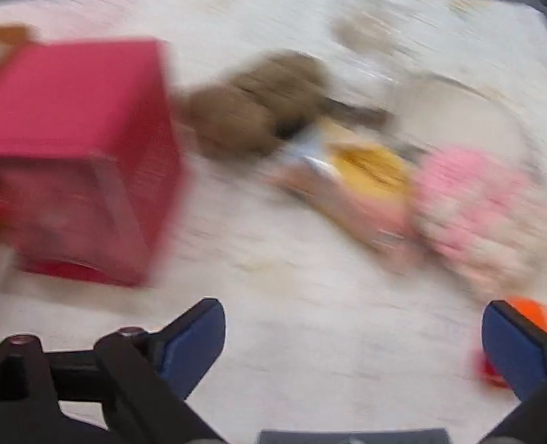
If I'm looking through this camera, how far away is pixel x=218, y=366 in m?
0.287 m
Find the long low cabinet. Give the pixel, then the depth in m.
not in frame
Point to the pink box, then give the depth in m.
x=74, y=152, 0.242 m
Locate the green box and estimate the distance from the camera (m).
green box not visible
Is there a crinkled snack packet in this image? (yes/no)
yes
